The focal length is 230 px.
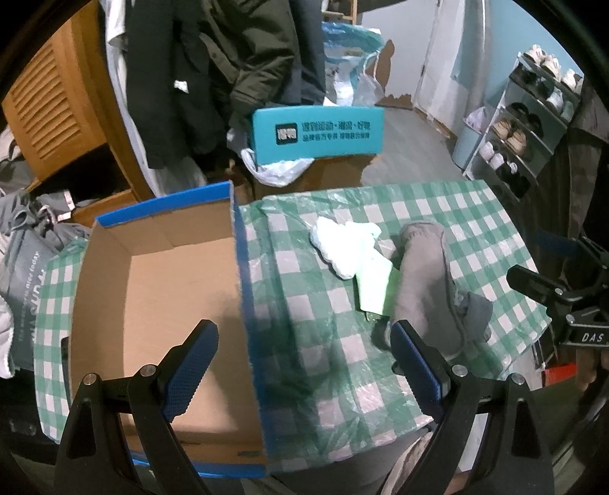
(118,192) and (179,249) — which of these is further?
(118,192)

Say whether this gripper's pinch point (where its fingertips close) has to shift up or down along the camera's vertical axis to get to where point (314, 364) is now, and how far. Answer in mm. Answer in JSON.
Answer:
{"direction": "down", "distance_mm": 95}

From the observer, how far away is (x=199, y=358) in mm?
85

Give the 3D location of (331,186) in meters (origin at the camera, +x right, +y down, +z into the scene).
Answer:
(0.086, -0.214, 0.689)

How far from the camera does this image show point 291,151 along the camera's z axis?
0.515 metres

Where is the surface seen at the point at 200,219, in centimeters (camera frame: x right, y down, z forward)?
(-14.3, -5.1, 30.0)

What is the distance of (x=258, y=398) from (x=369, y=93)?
69.0 centimetres

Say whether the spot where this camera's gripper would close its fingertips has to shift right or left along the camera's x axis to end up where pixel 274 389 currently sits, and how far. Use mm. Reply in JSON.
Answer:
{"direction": "left", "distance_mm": 34}

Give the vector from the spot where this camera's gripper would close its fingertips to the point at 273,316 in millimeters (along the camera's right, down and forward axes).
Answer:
(-37, 42, 159)

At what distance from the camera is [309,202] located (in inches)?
15.11

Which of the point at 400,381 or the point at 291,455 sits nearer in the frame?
the point at 291,455

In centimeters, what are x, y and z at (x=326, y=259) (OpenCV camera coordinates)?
(3.2, 0.4, 32.3)

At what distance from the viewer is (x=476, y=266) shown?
0.362m

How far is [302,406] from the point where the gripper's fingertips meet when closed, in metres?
0.172

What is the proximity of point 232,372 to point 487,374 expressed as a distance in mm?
369

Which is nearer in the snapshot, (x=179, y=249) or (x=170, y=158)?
(x=179, y=249)

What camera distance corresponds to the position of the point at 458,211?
1.384ft

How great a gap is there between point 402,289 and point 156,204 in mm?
331

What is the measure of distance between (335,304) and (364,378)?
10.8 centimetres

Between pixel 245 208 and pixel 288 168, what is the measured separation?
8.37 inches

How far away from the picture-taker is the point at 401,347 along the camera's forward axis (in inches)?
3.60

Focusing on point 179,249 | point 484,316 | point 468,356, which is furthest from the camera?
point 179,249

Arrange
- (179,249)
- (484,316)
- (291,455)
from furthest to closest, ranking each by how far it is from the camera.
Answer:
(179,249)
(484,316)
(291,455)

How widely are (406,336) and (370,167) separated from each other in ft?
3.593

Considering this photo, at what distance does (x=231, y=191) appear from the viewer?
24.7 centimetres

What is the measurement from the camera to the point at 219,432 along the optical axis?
0.701ft

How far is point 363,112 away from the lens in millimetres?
498
